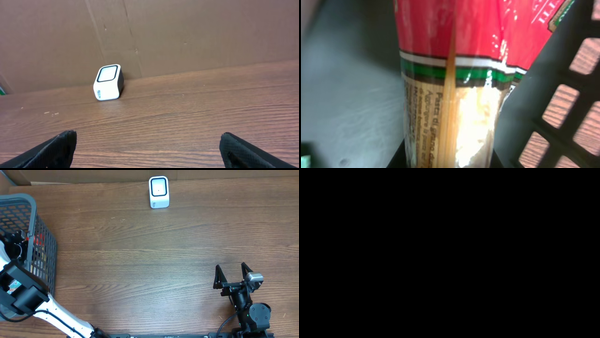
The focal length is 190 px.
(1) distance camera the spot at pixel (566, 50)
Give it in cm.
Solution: 11.9 centimeters
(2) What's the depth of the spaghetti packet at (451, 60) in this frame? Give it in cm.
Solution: 5.5 centimeters
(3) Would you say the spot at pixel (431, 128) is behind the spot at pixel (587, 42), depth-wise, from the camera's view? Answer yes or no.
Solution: no
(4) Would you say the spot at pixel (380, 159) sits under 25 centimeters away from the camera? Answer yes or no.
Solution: yes
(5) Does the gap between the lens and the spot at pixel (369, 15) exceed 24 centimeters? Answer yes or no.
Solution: no
